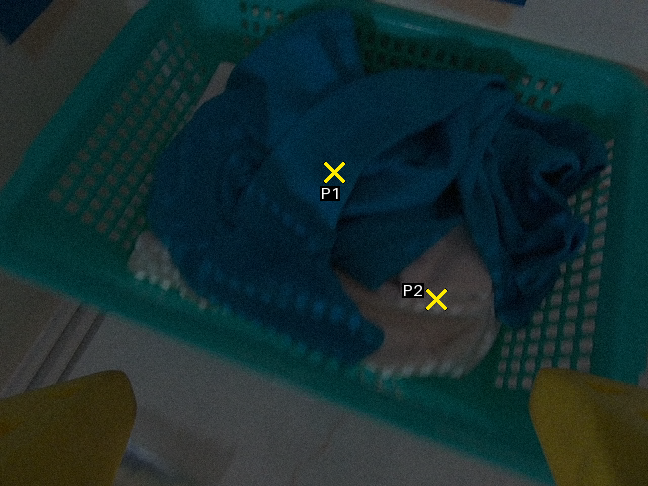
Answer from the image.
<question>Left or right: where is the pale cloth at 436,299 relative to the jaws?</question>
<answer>Right</answer>
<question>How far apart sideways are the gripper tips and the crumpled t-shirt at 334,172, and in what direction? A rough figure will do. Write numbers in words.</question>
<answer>Three millimetres to the right</answer>
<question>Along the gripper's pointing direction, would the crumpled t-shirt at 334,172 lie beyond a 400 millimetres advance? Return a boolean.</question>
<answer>False</answer>
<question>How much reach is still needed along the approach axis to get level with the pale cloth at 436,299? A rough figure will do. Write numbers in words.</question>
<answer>One hundred forty-eight millimetres</answer>
